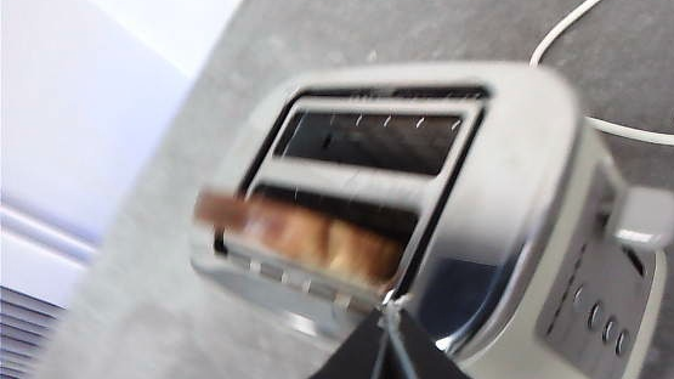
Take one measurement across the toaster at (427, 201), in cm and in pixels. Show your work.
Actual size ≈ 29.1 cm
Edge pixels: (243, 127), (661, 296)
Size in pixels = √((661 − 243)² + (296 − 127)²) = 451 px
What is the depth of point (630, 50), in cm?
45.5
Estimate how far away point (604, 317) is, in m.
0.271
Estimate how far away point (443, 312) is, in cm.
22.0
